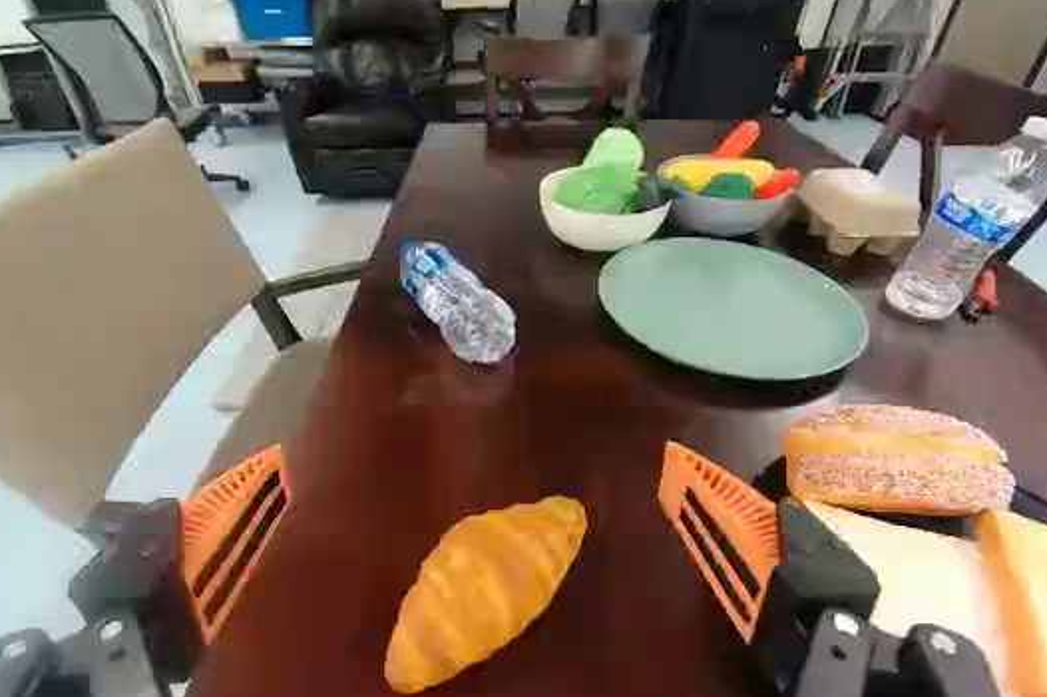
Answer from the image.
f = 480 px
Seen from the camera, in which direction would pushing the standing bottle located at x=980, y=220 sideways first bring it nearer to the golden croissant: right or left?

Left

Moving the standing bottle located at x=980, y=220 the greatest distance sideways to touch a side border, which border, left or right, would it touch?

Left

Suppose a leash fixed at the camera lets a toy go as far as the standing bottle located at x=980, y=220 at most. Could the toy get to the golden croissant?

Yes

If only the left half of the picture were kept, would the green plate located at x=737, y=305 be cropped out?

Yes

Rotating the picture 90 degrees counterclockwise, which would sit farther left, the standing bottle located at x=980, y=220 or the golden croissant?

The standing bottle

